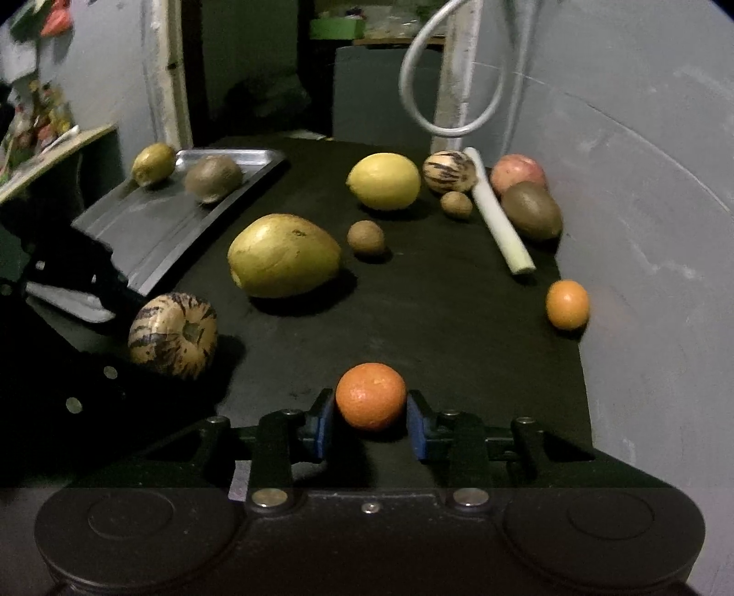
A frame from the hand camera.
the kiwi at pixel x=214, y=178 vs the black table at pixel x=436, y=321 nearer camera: The black table
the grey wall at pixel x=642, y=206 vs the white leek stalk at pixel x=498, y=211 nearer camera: The grey wall
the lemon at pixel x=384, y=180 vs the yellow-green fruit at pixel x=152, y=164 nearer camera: The lemon
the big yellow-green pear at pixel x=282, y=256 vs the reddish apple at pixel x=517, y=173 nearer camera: The big yellow-green pear
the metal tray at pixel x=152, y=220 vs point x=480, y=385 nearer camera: Point x=480, y=385
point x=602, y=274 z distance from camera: 0.195 m
